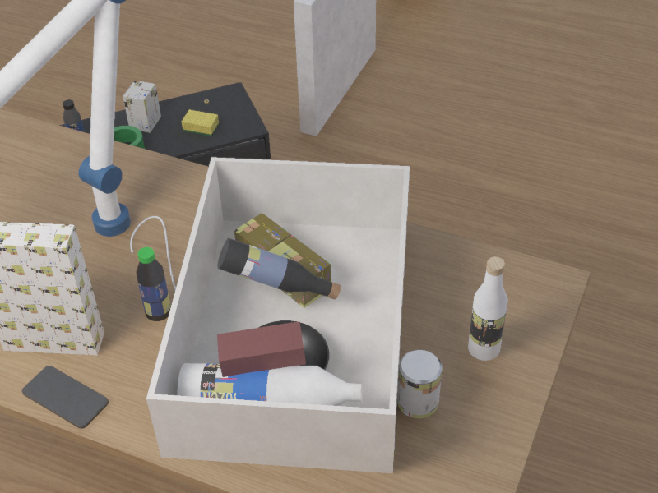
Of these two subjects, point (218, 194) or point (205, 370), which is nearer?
point (205, 370)

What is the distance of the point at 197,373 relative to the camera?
1.73 meters

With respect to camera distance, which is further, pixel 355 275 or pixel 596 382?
pixel 596 382

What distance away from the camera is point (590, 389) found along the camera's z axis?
285.7 centimetres

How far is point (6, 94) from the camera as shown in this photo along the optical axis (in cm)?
180.3

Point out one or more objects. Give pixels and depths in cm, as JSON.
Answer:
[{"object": "bottle", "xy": [272, 269], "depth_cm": 185.1}]

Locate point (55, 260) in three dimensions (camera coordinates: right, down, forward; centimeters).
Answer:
(-46.7, 2.3, 172.4)

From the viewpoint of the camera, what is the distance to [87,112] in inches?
149.93

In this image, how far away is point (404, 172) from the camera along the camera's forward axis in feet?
6.55

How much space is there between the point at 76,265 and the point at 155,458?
36.0 cm

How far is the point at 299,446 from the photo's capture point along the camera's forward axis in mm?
1681

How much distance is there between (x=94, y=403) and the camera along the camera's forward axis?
1819 millimetres

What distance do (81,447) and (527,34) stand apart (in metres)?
2.45

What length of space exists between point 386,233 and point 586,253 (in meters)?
1.32

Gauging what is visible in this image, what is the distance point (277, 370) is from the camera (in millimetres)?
1720

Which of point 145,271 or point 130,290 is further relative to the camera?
point 130,290

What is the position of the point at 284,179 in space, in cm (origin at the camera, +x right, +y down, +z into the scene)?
(-8.9, -13.6, 205.4)

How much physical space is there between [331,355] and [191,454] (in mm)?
327
